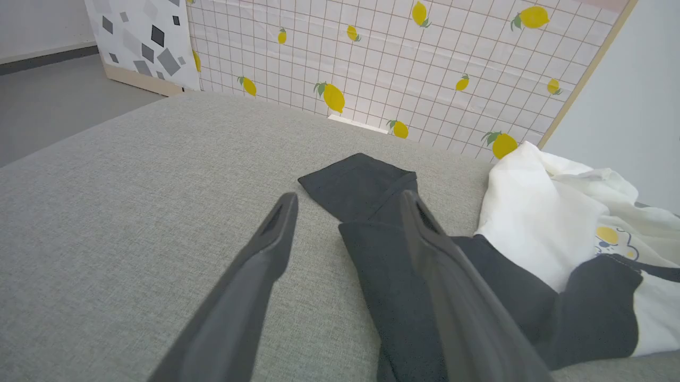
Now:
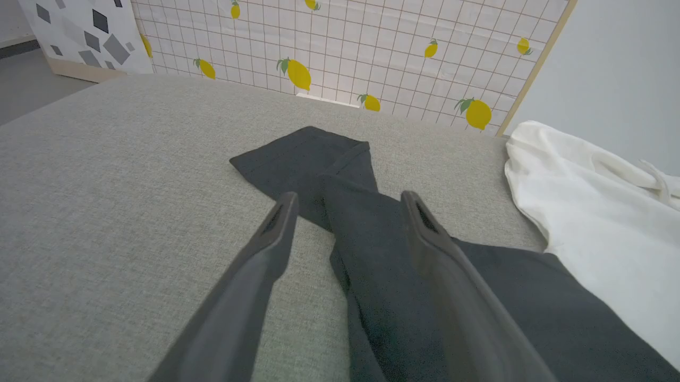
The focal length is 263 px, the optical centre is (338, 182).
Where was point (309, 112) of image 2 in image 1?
[356, 139]
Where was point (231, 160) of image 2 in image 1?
[299, 179]
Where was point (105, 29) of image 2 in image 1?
[161, 44]
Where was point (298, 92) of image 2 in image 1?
[331, 114]
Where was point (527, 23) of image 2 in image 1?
[558, 65]
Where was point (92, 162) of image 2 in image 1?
[179, 170]
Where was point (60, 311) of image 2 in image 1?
[168, 295]
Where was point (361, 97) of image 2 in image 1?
[390, 123]
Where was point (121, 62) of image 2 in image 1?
[171, 74]
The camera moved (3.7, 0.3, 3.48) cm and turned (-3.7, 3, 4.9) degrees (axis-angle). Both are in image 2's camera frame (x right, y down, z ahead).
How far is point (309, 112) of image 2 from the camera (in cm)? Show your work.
In image 1: (356, 139)
Lens distortion: small
Corrected for the turn = (356, 139) rotated by (3.7, -3, -4.9) degrees = (338, 121)
Disparity in x = 338 - 309 = 29 px
Pixels from centre = 338 - 338 = 0 px
Depth = (focal length · move right - pixels from centre · move ahead) / disparity = (263 · 3.7 - 0 · 3.48) / 29 = (973.1 - 0) / 29 = 973.1 / 29 = 33.6 cm
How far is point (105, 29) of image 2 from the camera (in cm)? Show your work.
In image 1: (161, 44)
Lens distortion: too large to triangulate
Estimated depth ≈ 85.0 cm
